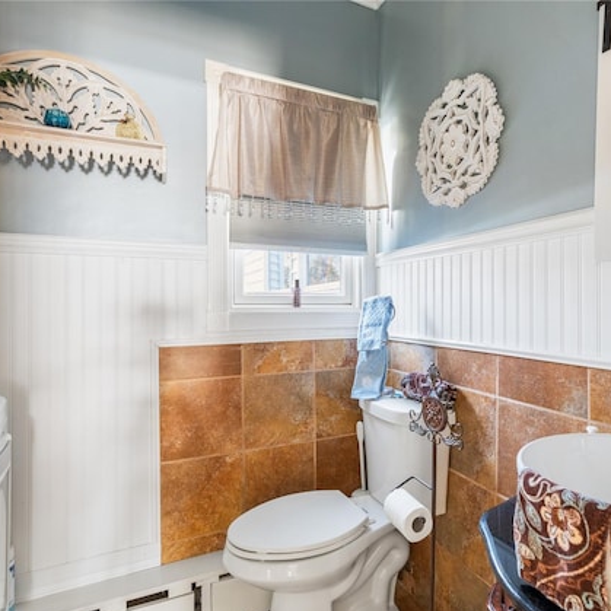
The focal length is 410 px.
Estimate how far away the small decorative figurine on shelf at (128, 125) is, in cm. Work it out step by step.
Edges: (115, 135), (144, 135)
True span ≈ 10.3 cm
Span in pixels = 144 - 115 = 29 px
Depth = focal length · true span / span in pixels = 410 · 10.3 / 29 = 145.6 cm
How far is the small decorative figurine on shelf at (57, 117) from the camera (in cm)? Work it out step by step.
Edges: (42, 118), (70, 118)
True span ≈ 9.2 cm
Span in pixels = 70 - 42 = 28 px
Depth = focal length · true span / span in pixels = 410 · 9.2 / 28 = 134.7 cm
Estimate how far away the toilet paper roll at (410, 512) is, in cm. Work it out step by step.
Edges: (389, 493), (427, 536)
True span ≈ 17.6 cm
Span in pixels = √((427 - 389)² + (536 - 493)²) = 57 px
Depth = focal length · true span / span in pixels = 410 · 17.6 / 57 = 126.6 cm
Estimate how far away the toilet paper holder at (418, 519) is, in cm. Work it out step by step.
Edges: (398, 483), (432, 520)
True span ≈ 17.3 cm
Span in pixels = √((432 - 398)² + (520 - 483)²) = 50 px
Depth = focal length · true span / span in pixels = 410 · 17.3 / 50 = 141.9 cm
